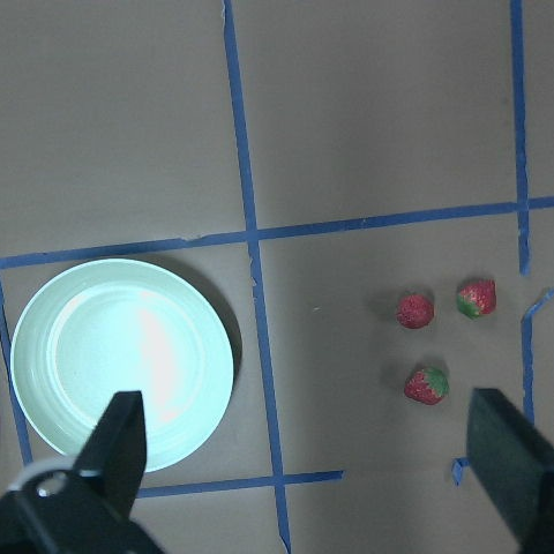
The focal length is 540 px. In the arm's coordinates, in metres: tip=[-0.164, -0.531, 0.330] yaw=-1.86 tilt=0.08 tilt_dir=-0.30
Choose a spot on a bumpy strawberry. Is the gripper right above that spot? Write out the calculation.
Bumpy strawberry: pixel (427, 387)
Going straight down, the gripper lands at: (288, 272)
Error right in the picture ~ 0.120 m
Error up in the picture ~ -0.099 m
Picture right, in the arm's axes = (cos(yaw), sin(yaw)) = (cos(-1.86), sin(-1.86)) = (-0.285, -0.958)
Picture up, in the arm's axes = (-sin(yaw), cos(yaw)) = (0.958, -0.285)
Move = error right * picture right + error up * picture up = 0.120 * (-0.285, -0.958) + (-0.099) * (0.958, -0.285) = (-0.129, -0.087) m
Target = tip + move = (-0.164, -0.531) + (-0.129, -0.087) = (-0.293, -0.618) m
Length of the move = sqrt((-0.129)**2 + (-0.087)**2) = 0.156 m
Lined up (within 0.02 m)? 0.156 >= 0.02, so no
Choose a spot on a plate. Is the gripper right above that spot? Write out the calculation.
Plate: pixel (114, 326)
Going straight down, the gripper lands at: (288, 272)
Error right in the picture ~ -0.157 m
Error up in the picture ~ -0.046 m
Picture right, in the arm's axes = (cos(yaw), sin(yaw)) = (cos(-1.86), sin(-1.86)) = (-0.285, -0.958)
Picture up, in the arm's axes = (-sin(yaw), cos(yaw)) = (0.958, -0.285)
Move = error right * picture right + error up * picture up = -0.157 * (-0.285, -0.958) + (-0.046) * (0.958, -0.285) = (0.001, 0.164) m
Target = tip + move = (-0.164, -0.531) + (0.001, 0.164) = (-0.163, -0.367) m
Length of the move = sqrt(0.001**2 + 0.164**2) = 0.164 m
Lined up (within 0.02 m)? 0.164 >= 0.02, so no
